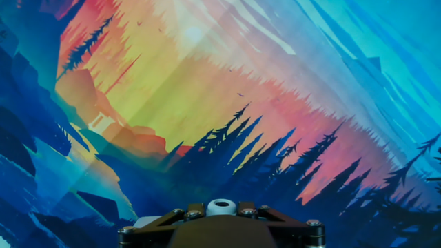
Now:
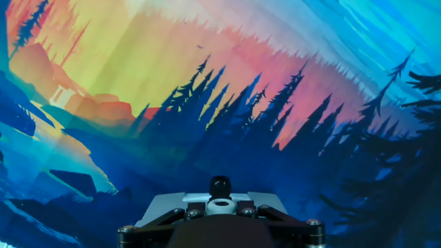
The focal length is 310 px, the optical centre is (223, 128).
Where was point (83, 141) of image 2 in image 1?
[114, 168]
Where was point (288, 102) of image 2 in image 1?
[317, 160]
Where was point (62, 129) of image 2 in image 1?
[96, 154]
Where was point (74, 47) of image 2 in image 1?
[120, 78]
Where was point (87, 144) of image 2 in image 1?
[117, 171]
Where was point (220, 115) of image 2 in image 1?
[249, 162]
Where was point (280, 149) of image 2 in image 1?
[303, 204]
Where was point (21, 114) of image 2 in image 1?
[59, 133]
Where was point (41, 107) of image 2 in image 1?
[79, 130]
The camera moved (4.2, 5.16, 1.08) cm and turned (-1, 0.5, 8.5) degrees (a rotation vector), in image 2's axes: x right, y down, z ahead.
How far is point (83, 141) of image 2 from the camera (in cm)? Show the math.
Match in image 1: (114, 168)
Lens distortion: small
Corrected for the turn = (114, 168) rotated by (1, -0.5, -8.5) degrees = (118, 179)
Shift in y = 179 - 141 = 38 px
Pixels from centre = 179 - 128 = 51 px
Depth = (focal length · move down - pixels from centre · move ahead) / shift = (310 · 5.16 - 51 · 1.08) / 38 = (1599.6 - 55.08) / 38 = 1544.52 / 38 = 40.6 cm
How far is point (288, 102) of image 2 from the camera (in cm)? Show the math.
Match in image 1: (317, 160)
Lens distortion: small
Corrected for the turn = (317, 160) rotated by (1, -0.5, -8.5) degrees = (317, 141)
Shift in y = 141 - 102 = 39 px
Pixels from centre = 141 - 128 = 13 px
Depth = (focal length · move down - pixels from centre · move ahead) / shift = (310 · 5.16 - 13 · 1.08) / 39 = (1599.6 - 14.04) / 39 = 1585.56 / 39 = 40.7 cm
